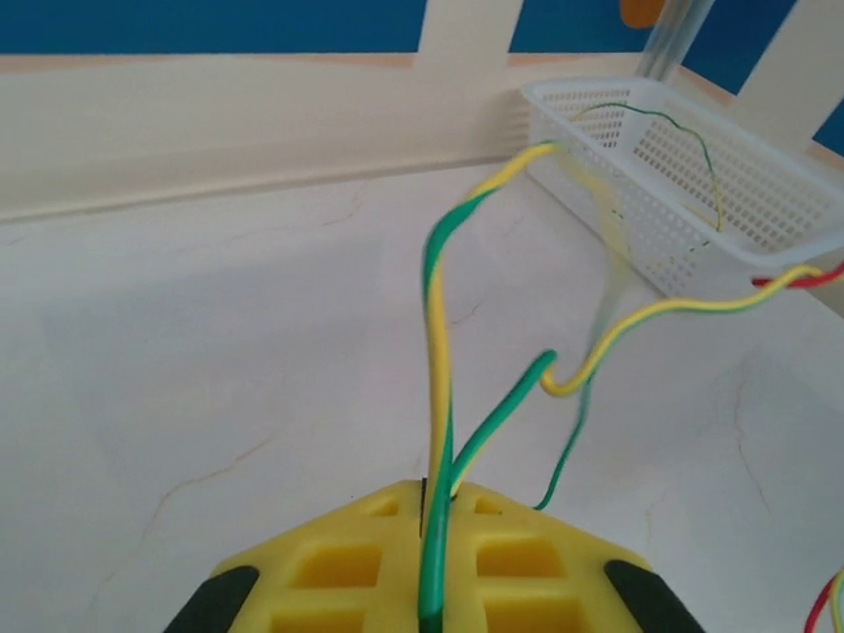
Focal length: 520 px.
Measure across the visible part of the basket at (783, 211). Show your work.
Actual size ≈ 30.9 cm
Opposite edges: (531, 107), (792, 264)
Apparent size = sqrt((792 - 531)^2 + (264 - 107)^2) = 305 px
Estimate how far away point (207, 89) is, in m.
0.468
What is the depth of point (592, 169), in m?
0.546
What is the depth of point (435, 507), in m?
0.076
